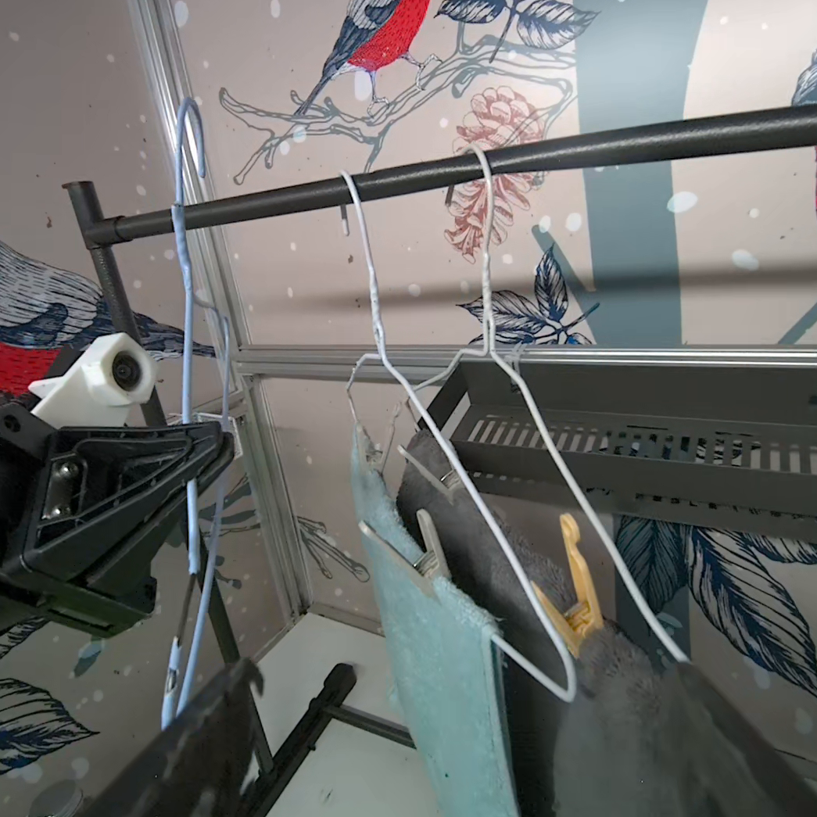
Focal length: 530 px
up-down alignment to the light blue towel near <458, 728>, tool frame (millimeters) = down by 238
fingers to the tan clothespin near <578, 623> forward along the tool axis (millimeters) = 118
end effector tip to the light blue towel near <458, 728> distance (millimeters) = 278
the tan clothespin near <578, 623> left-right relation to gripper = right
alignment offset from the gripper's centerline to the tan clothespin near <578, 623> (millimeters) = right by 57 / down by 120
